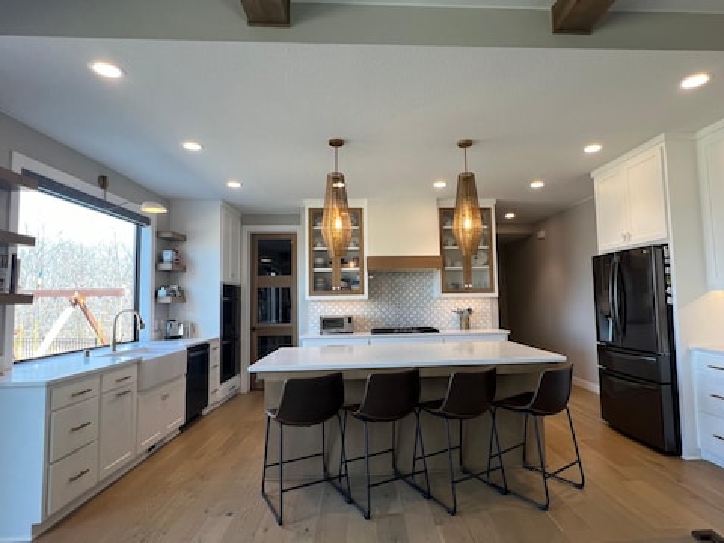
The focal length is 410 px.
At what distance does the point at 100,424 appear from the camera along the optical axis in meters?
2.92

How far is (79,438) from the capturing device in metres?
2.70

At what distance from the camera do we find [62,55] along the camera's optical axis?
2222 millimetres

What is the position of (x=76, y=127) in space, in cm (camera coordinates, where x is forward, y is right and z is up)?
(313, -207, 105)

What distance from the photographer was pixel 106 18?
209cm

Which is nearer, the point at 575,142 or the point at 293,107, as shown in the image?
the point at 293,107

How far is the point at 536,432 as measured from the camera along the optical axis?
2.90m

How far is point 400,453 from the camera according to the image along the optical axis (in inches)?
118

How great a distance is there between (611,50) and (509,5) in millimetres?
598

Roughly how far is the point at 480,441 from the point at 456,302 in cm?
264

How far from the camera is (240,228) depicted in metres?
6.05

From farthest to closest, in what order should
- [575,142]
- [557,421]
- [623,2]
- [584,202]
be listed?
1. [584,202]
2. [557,421]
3. [575,142]
4. [623,2]

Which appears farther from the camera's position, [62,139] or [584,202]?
[584,202]

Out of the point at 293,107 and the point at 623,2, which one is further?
the point at 293,107

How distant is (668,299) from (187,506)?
3.83m

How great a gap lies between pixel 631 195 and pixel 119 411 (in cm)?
459

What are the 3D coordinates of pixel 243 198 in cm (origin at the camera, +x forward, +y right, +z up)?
(520, -146, 91)

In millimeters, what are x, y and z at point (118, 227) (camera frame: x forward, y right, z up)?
(4423, -2510, 461)

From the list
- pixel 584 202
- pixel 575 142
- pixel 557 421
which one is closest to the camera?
pixel 575 142

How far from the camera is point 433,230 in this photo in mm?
5162

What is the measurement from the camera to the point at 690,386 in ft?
10.1

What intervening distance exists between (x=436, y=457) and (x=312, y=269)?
115 inches

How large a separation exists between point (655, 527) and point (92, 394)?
3524 millimetres
